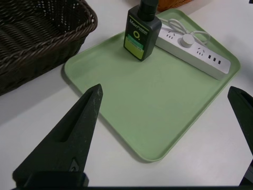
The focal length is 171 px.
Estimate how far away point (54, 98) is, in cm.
31.4
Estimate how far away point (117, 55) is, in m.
0.389
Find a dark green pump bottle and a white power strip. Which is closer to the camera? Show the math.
Dark green pump bottle: pixel (141, 33), depth ≈ 32.9 cm
White power strip: pixel (194, 52), depth ≈ 40.8 cm
Comparison: 32.9 < 40.8
Answer: dark green pump bottle
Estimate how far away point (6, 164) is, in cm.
25.1
